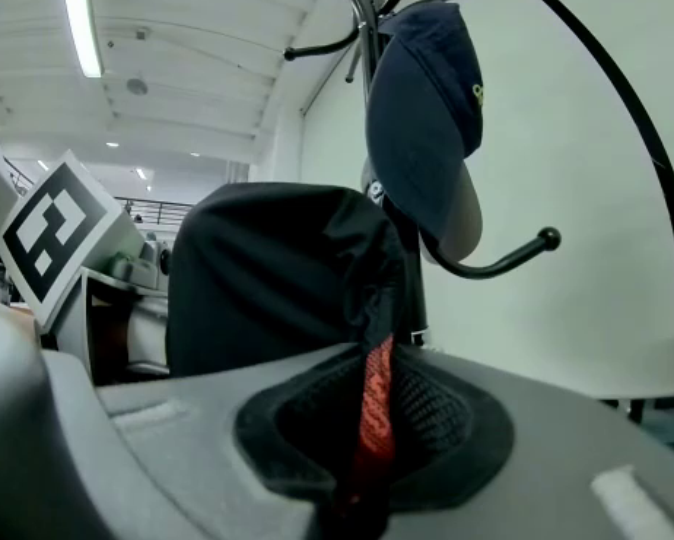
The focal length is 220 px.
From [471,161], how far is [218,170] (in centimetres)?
817.0

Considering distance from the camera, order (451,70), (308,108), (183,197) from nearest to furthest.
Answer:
1. (451,70)
2. (308,108)
3. (183,197)

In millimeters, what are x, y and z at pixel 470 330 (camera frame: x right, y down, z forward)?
(313, 157, 468)

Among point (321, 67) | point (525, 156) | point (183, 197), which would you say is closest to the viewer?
point (525, 156)

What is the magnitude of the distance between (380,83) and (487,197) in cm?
45.3

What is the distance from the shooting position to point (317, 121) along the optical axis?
1443 millimetres

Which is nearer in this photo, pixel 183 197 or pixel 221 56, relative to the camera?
pixel 221 56

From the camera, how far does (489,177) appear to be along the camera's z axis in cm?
40.0

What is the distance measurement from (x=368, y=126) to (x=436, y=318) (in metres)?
0.565

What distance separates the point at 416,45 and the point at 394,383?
0.648ft

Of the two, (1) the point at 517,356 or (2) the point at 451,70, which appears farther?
(1) the point at 517,356

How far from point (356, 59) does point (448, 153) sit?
39.9 cm

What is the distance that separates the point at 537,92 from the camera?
25.7 centimetres

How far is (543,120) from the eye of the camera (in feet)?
0.871

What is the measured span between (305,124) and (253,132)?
4.043ft

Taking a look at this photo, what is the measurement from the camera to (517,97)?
0.301 meters

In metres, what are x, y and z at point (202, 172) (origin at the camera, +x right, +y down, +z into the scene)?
(-4.583, -3.000, 6.491)

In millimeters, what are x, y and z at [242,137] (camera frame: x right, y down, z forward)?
(-1318, -1686, 2566)

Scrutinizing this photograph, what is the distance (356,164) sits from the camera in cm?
93.4

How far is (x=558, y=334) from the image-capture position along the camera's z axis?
29.0 cm

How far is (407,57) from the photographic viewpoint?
94 mm

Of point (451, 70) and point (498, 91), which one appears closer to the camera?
point (451, 70)

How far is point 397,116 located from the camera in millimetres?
102
